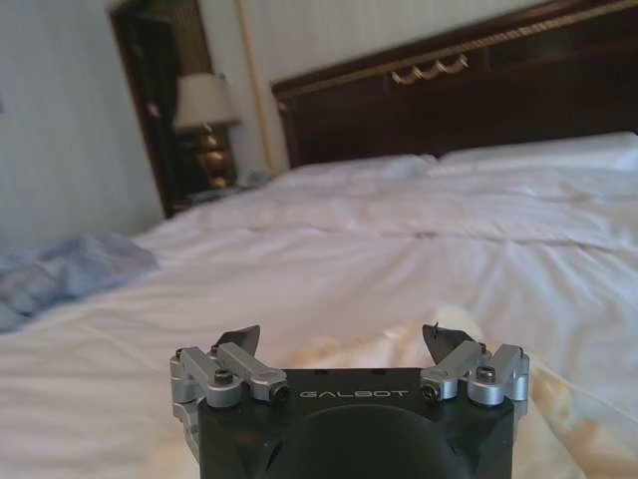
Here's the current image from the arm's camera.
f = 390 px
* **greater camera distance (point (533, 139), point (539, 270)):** point (533, 139)
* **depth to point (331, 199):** 1.2 m
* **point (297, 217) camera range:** 1.2 m
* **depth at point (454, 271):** 0.7 m
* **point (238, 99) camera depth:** 2.6 m
